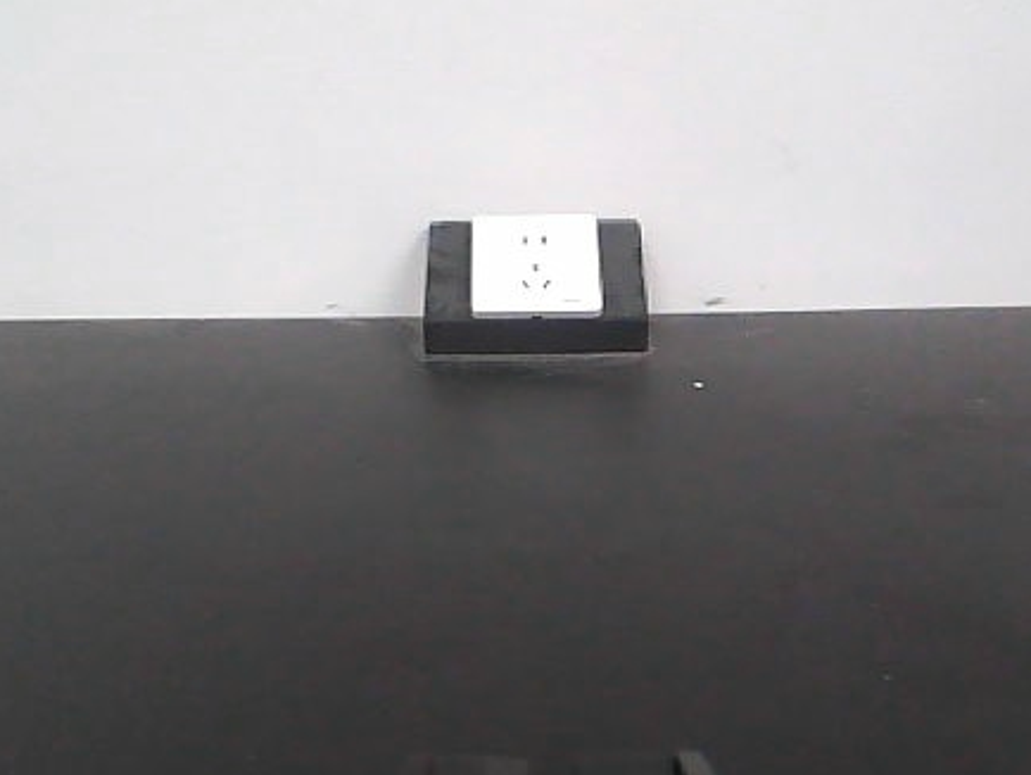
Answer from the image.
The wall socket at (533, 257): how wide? 85 mm
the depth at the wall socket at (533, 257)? 782 mm
